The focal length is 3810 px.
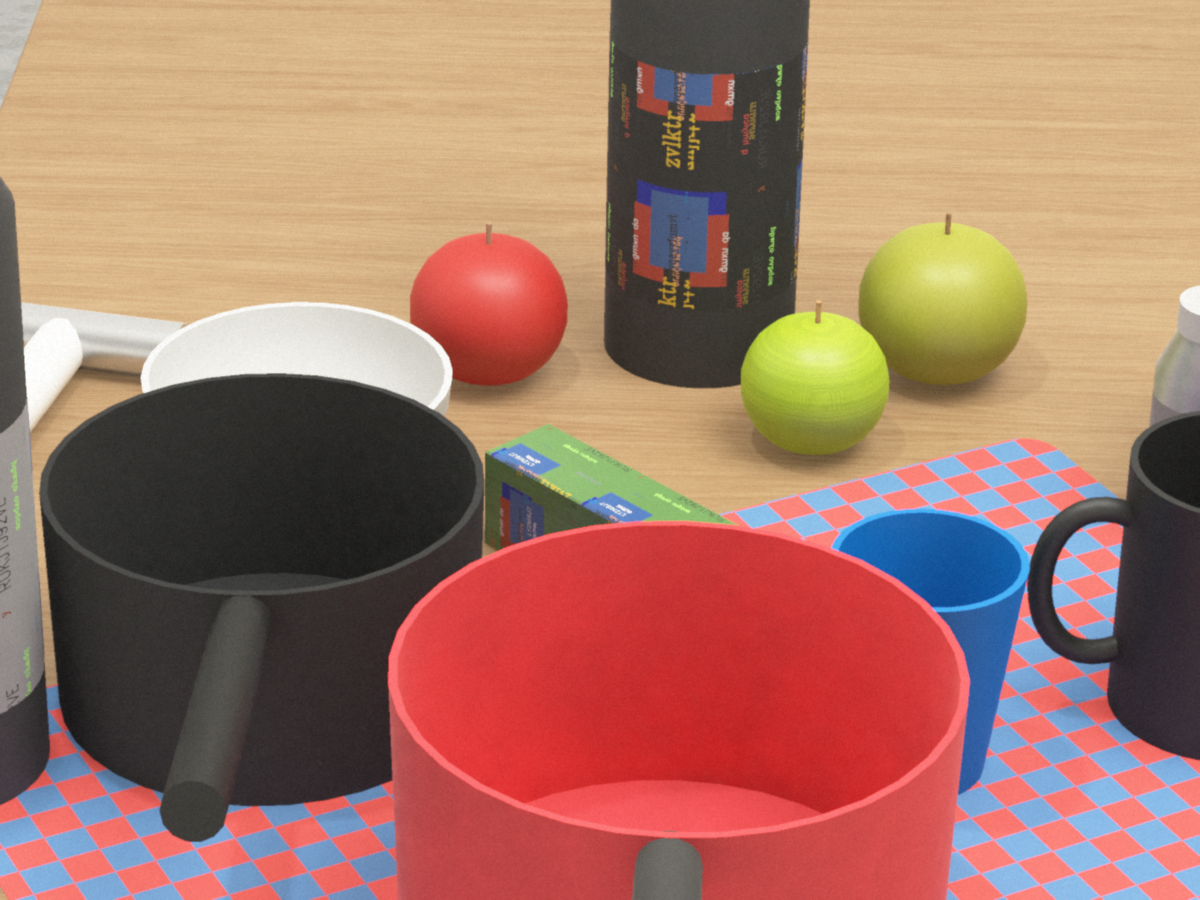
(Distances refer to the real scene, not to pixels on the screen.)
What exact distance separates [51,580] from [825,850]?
35.9cm

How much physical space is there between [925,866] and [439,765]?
0.17m

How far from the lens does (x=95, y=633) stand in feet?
4.68

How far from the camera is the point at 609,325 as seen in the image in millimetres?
1747

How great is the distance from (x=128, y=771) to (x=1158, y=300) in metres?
0.61

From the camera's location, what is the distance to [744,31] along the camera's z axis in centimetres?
164.5

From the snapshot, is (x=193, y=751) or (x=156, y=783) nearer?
(x=193, y=751)

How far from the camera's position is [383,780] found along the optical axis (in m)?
1.45

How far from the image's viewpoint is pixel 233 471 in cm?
155.0

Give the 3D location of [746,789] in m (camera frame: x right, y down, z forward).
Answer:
(0.055, 0.129, 1.445)

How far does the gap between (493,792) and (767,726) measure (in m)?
0.21

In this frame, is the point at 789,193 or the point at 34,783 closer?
the point at 34,783

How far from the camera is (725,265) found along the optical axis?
1.70 meters

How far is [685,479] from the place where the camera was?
5.437 ft

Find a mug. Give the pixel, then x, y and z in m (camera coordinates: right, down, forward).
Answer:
(1146, 589), at (0.209, 0.053, 1.457)

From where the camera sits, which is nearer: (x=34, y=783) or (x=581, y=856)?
(x=581, y=856)

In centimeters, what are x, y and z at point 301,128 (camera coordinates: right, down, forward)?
(-15.4, -16.6, 196.5)

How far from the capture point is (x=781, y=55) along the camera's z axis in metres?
1.66
